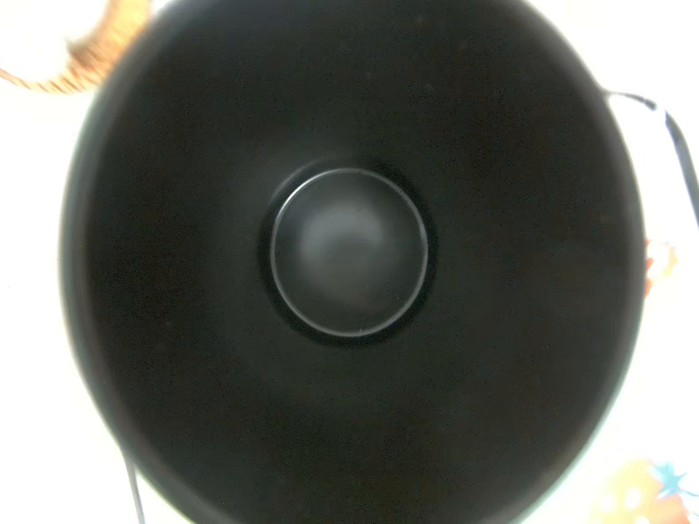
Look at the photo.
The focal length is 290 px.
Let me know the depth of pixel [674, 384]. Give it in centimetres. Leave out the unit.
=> 18.5
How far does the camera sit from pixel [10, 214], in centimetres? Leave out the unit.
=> 17.3
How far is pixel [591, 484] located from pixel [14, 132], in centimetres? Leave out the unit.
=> 39.8
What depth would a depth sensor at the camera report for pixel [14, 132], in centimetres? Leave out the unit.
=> 17.4
